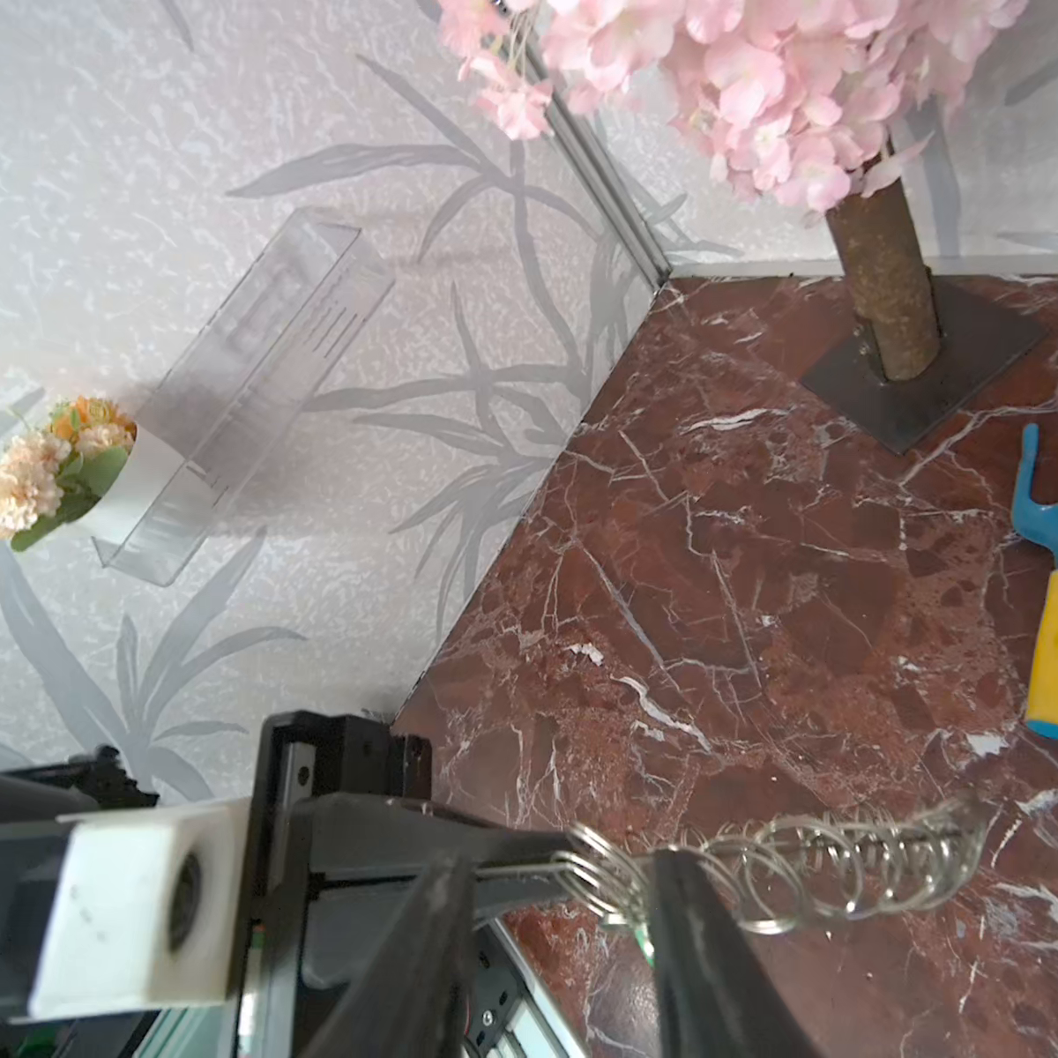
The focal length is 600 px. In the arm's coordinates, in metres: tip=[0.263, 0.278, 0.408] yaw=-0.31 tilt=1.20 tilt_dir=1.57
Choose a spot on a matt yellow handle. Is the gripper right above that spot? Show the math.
Matt yellow handle: at (1055, 674)
Where the gripper would land: (971, 974)
Offset right in the picture ≈ 0.099 m
Offset up in the picture ≈ 0.142 m
Picture right, in the arm's axes = (cos(yaw), sin(yaw)) = (cos(-0.31), sin(-0.31)) = (0.952, -0.305)
Picture up, in the arm's axes = (-sin(yaw), cos(yaw)) = (0.305, 0.952)
Move = offset right × picture right + offset up × picture up = 0.099 × (0.952, -0.305) + 0.142 × (0.305, 0.952) = (0.138, 0.105) m
New position = tip + move = (0.263, 0.278) + (0.138, 0.105) = (0.401, 0.383) m
Length of the move = √(0.138² + 0.105²) = 0.173 m
Lined up (within 0.02 m)? 0.173 ≥ 0.02, so no
